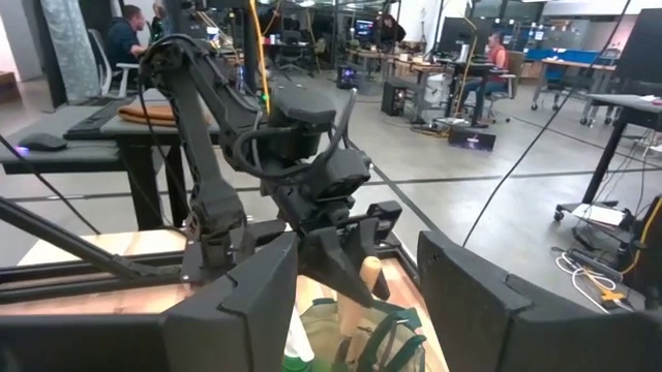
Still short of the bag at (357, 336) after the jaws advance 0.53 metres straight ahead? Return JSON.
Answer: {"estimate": false}
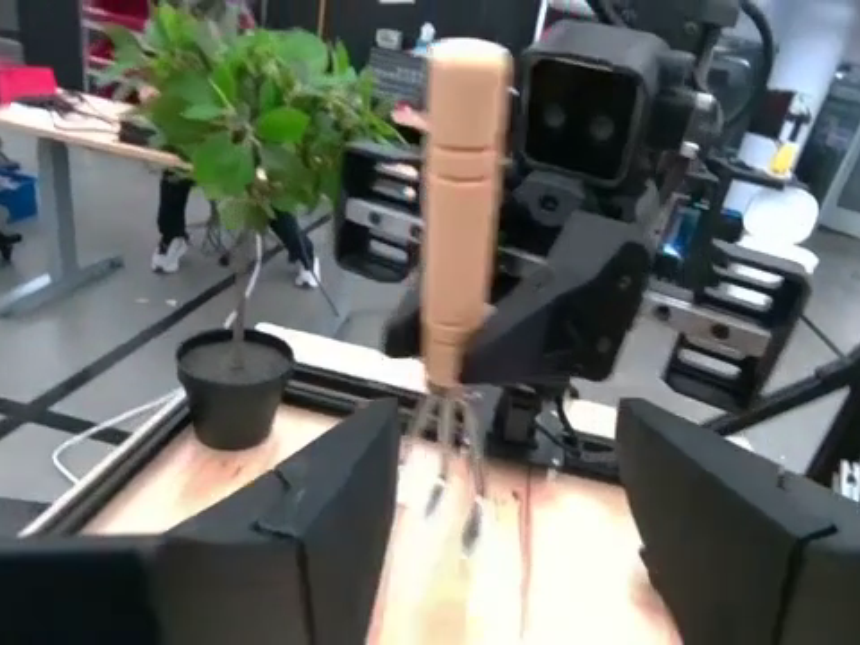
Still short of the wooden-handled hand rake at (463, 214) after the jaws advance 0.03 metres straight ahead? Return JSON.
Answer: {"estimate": true}
